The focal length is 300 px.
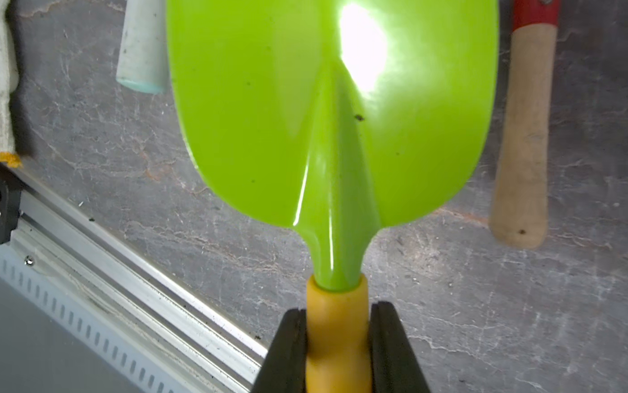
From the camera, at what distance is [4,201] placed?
29.5cm

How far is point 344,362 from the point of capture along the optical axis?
0.249 feet

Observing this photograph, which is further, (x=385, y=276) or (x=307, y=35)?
(x=385, y=276)

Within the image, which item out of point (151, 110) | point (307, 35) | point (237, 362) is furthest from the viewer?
point (237, 362)

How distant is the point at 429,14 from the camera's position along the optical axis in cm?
5.7

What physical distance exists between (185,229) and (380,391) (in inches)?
8.16

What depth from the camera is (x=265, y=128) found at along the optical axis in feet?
0.23

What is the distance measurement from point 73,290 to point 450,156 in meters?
0.36

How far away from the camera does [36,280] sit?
32.7 cm

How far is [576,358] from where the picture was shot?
0.579ft

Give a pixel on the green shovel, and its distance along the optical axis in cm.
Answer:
(333, 61), 6.4 cm

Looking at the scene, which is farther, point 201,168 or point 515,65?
point 515,65

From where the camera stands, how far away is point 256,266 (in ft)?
0.76

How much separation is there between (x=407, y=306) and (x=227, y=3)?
0.19 meters

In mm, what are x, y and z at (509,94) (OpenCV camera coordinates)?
(91, -44, 131)

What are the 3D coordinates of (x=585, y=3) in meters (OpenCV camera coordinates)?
(0.127, -0.084, 0.123)

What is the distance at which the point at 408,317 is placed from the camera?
0.20 m

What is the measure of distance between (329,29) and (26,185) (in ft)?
1.16
